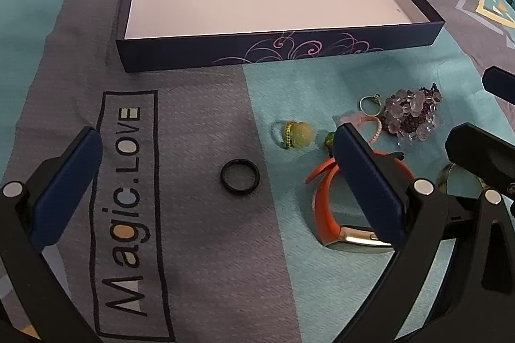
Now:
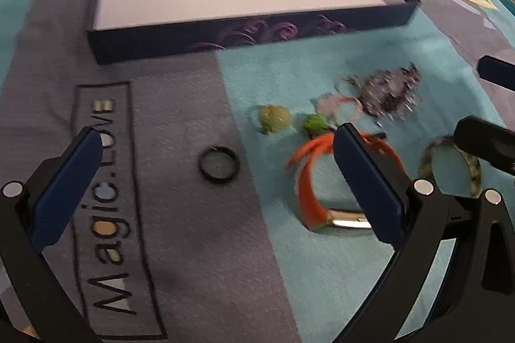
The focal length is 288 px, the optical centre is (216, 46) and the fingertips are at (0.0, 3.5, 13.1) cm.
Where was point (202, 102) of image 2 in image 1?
[228, 115]
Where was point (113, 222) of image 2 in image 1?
[132, 227]
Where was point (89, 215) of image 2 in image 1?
[109, 218]
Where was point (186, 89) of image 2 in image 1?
[212, 102]
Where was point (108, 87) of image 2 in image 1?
[135, 95]
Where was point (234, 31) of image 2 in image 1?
[260, 46]
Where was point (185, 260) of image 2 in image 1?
[200, 267]
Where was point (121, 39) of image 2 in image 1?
[150, 49]
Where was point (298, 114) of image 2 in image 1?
[320, 131]
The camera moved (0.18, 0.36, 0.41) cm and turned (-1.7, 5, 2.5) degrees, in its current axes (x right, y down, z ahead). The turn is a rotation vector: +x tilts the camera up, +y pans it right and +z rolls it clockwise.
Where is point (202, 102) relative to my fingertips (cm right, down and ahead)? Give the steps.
Match in image 1: (228, 115)
Lens distortion: small
Without the rotation = (228, 115) rotated by (1.7, -5, -2.5) degrees = (206, 106)
Shift in x = 206 - 202 = 4 px, too small to triangulate
Depth by eye ≈ 18.0 cm
Right of the camera = (x - centre x) * depth / focal length = (202 - 216) * 18.0 / 288 = -0.9 cm
Down from the camera = (y - centre y) * depth / focal length = (102 - 46) * 18.0 / 288 = 3.5 cm
Offset = (right, down, depth) - fingertips = (-0.9, 3.5, 18.0) - (0.0, 3.5, 13.1) = (-0.9, 0.0, 4.9) cm
Between the fingers? no
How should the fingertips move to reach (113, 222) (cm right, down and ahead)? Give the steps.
Match in image 1: (132, 227)
Lens distortion: too large to triangulate
Depth by eye ≈ 12.0 cm
Right of the camera ≈ -5.3 cm
Down from the camera ≈ 9.0 cm
Offset = (right, down, depth) - fingertips = (-5.3, 9.0, 12.0) - (0.0, 3.5, 13.1) = (-5.3, 5.5, -1.1) cm
Between the fingers? no
